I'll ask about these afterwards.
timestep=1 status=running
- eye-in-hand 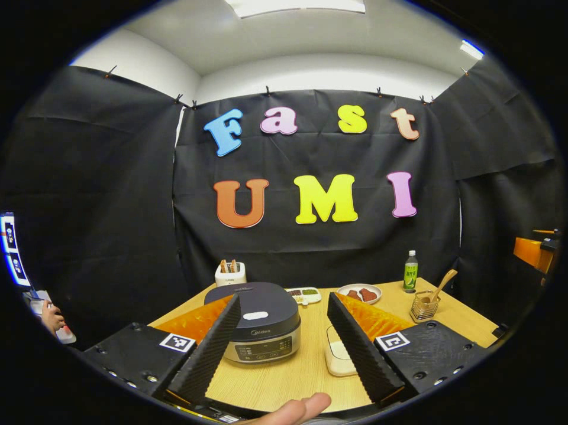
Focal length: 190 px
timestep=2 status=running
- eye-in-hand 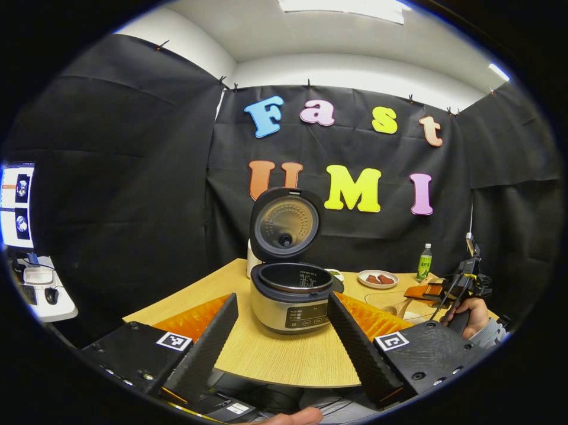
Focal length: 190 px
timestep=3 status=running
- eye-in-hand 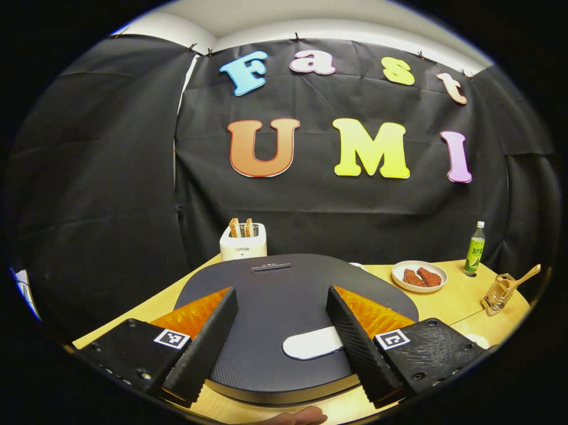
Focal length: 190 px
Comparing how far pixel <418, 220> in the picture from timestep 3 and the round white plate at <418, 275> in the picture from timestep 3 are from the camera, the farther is pixel <418, 220> in the picture from timestep 3.
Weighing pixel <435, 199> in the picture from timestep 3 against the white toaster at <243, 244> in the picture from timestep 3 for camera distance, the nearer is the white toaster at <243, 244> in the picture from timestep 3.
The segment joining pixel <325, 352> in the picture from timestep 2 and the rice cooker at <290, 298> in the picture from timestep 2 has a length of 7.0 in.
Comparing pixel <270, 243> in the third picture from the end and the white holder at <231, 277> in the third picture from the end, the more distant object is pixel <270, 243> in the third picture from the end.
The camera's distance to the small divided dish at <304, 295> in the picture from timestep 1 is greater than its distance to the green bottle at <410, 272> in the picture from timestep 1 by 6.1 in.
